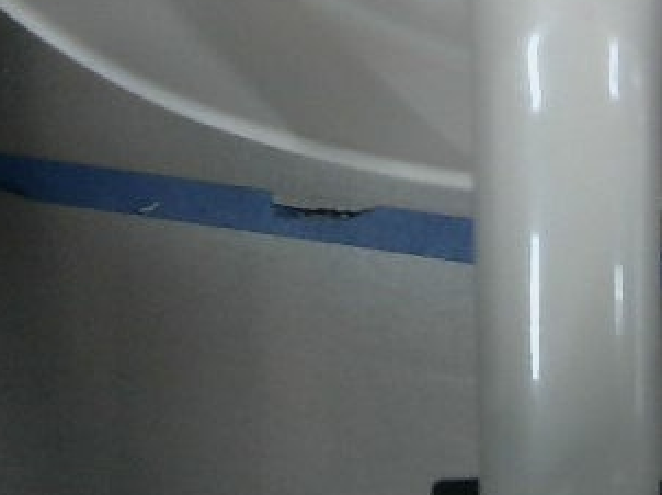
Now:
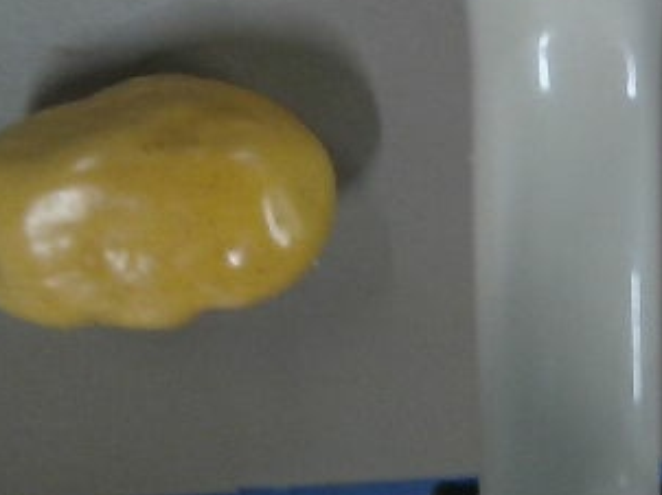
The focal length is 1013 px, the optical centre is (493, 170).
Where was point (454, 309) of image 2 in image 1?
out of view
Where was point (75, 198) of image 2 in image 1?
out of view
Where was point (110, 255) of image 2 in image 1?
out of view
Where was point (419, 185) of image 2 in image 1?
out of view
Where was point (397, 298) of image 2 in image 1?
out of view
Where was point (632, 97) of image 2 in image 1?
moved
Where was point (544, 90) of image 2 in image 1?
moved
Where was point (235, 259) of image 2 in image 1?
out of view
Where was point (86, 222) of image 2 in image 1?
out of view
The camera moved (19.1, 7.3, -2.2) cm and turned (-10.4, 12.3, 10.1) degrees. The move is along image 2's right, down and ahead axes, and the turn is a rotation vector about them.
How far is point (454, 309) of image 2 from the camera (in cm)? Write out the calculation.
In image 1: out of view, so can't triangulate
Estimated depth ~ 31.5 cm
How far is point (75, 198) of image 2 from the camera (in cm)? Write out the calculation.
In image 1: out of view, so can't triangulate
Estimated depth ~ 23.8 cm
